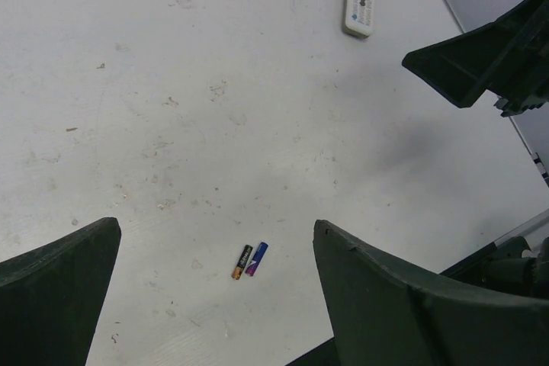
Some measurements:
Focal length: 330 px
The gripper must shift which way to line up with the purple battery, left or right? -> Right.
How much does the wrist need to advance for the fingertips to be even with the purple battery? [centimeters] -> Around 11.9 cm.
